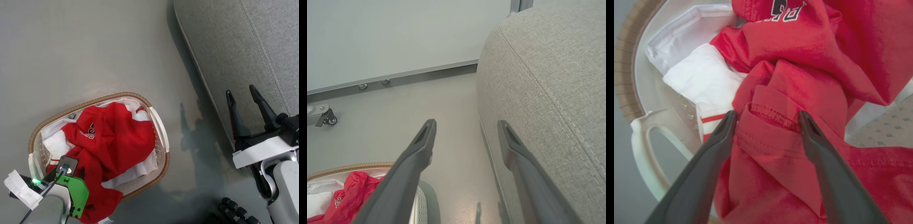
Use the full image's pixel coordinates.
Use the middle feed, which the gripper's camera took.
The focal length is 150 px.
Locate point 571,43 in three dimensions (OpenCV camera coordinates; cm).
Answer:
(13.6, -8.2, 17.1)

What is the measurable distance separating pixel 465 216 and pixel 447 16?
23.38 inches

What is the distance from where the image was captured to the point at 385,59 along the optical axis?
0.59 metres

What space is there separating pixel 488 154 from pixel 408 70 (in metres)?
0.46

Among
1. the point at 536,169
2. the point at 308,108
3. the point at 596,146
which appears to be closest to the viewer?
the point at 536,169

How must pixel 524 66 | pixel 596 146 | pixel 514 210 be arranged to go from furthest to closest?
pixel 514 210 → pixel 524 66 → pixel 596 146

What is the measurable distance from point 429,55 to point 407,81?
0.651 ft

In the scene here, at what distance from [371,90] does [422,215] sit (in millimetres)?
610

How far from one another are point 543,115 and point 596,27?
137mm

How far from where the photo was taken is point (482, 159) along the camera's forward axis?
0.45 meters

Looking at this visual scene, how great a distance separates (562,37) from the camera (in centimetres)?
18.2

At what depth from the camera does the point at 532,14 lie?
0.24 meters

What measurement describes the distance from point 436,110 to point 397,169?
1.736 feet

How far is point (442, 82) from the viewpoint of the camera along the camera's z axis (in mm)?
690

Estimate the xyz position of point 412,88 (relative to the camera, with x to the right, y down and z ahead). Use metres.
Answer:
(-0.198, -0.106, 0.693)

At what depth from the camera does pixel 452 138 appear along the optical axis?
511mm

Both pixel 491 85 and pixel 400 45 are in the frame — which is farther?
pixel 400 45

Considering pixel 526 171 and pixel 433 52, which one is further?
pixel 433 52

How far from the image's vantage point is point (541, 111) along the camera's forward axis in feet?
0.52

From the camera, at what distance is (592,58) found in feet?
0.49

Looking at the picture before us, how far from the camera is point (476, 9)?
49.2 centimetres

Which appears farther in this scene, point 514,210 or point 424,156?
point 514,210

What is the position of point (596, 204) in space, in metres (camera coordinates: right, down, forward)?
(0.104, 0.069, 0.105)
